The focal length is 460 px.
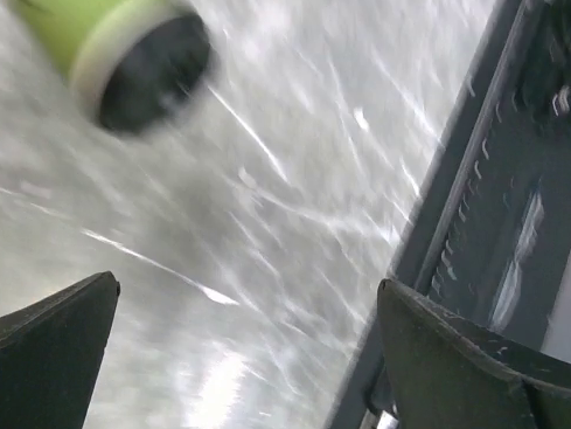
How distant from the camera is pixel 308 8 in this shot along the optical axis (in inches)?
14.57

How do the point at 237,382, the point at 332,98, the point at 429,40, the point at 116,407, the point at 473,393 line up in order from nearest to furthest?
the point at 473,393 → the point at 116,407 → the point at 237,382 → the point at 332,98 → the point at 429,40

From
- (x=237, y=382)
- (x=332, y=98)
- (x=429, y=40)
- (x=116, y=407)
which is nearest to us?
(x=116, y=407)

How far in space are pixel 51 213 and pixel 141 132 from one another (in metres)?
0.081

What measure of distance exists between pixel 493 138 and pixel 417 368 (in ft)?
1.131

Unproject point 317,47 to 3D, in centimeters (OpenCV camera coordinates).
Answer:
(2.5, -13.2, 36.8)

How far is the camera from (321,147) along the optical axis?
14.07 inches

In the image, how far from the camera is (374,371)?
0.349m

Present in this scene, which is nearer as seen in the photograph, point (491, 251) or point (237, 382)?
point (237, 382)

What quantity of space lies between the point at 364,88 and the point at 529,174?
0.167 m

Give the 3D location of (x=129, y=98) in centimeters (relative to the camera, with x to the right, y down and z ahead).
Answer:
(-9.0, -6.7, 26.1)

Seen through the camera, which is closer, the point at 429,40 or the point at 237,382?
the point at 237,382

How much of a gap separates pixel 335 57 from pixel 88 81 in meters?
0.198

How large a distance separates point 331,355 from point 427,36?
0.913ft

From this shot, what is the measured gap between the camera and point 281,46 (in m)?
0.359

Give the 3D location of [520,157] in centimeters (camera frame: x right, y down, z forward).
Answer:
(20.5, -5.0, 41.0)

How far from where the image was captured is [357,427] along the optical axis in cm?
34.1

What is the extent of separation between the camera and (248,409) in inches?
12.40

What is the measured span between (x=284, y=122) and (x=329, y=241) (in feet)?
0.318

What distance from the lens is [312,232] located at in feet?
1.136

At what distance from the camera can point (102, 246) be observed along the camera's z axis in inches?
11.82

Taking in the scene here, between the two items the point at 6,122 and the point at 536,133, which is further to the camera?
the point at 536,133

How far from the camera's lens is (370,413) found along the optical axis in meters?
0.346
